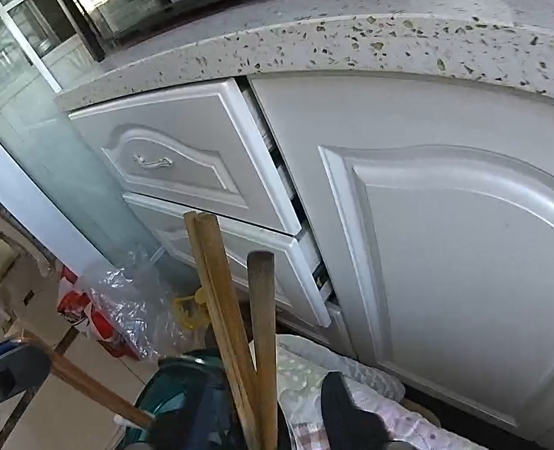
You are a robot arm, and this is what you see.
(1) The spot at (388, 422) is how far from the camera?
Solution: 254 mm
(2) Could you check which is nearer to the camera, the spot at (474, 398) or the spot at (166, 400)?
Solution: The spot at (166, 400)
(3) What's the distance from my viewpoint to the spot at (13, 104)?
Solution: 538 mm
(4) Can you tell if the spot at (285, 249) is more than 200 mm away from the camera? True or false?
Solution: True
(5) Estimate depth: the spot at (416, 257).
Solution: 368 mm
